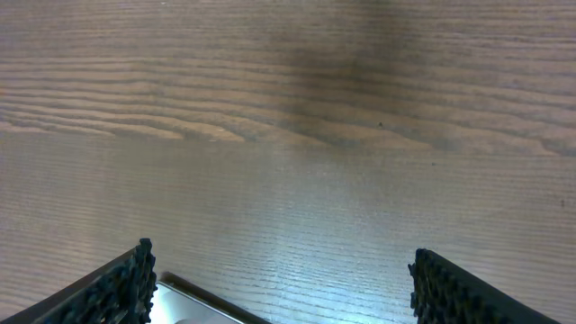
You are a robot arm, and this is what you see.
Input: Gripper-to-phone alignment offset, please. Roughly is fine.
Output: Left 94 mm / down 158 mm
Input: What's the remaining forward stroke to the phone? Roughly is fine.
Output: 107 mm
